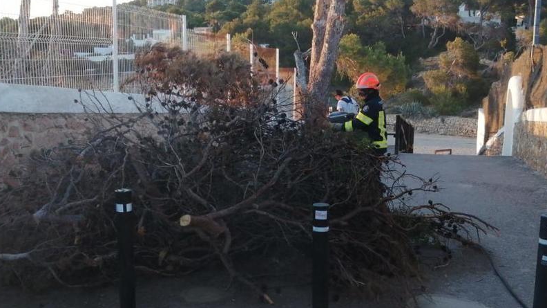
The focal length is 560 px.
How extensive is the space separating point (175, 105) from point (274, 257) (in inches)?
69.3

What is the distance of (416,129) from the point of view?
152 ft

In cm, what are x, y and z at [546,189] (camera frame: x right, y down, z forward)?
(445, 58, 906)

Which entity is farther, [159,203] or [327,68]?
[327,68]

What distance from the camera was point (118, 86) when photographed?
8630 mm

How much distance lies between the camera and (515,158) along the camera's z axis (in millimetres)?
13683

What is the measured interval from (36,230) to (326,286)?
2.46 m

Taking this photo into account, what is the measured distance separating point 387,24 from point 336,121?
58.3 metres

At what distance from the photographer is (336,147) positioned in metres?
4.86

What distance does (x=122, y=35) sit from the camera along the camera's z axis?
28.8ft

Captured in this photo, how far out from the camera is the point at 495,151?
19.3 m

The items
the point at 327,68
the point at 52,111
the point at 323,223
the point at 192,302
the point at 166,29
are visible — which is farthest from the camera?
the point at 327,68

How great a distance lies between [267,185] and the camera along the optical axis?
14.0 feet

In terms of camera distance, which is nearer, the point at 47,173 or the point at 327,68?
the point at 47,173

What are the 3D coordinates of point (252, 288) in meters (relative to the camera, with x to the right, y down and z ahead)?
(-0.17, 1.06, 4.47)

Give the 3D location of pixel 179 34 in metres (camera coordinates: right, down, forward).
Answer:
(-1.75, -2.24, 10.56)

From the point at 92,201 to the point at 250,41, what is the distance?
8060mm

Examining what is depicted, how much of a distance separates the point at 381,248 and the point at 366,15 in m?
60.5

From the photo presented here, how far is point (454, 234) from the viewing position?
18.4 feet

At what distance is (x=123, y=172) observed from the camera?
4.62 meters

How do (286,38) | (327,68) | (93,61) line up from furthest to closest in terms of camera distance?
(286,38), (327,68), (93,61)

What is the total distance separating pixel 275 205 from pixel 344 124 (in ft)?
6.36

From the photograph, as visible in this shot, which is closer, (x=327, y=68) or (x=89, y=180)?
(x=89, y=180)
